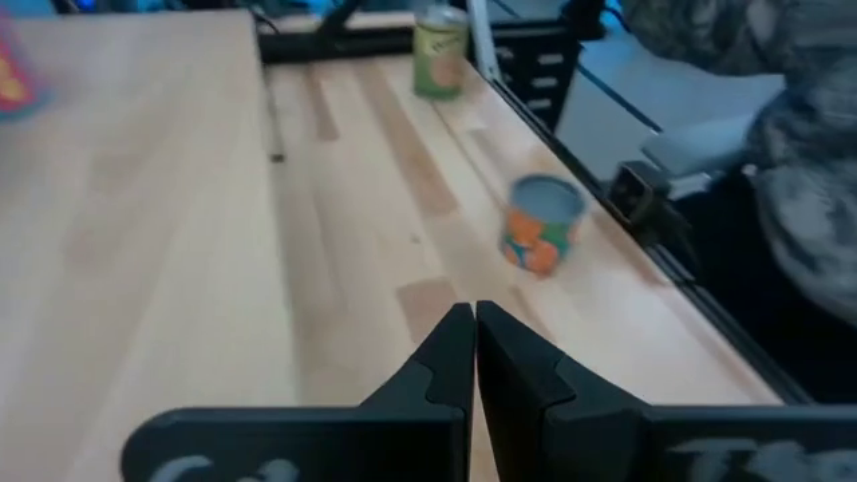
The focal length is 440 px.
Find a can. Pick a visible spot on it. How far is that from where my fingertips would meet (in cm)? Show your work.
Where the fingertips would meet: at (473, 321), depth ≈ 11.0 cm
Can: at (545, 209), depth ≈ 34.5 cm
Forward = object depth - fingertip depth = 34.5 - 11.0 = 23.5 cm
Right of the fingertips ≈ 8.0 cm
Down from the fingertips ≈ -4.8 cm
Distance = √(forward² + right² + down²) = √(23.5² + 8.0² + (-4.8)²) = 25.3 cm
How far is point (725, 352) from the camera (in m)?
0.325
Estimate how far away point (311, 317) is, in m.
0.323
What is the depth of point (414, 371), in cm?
6.9
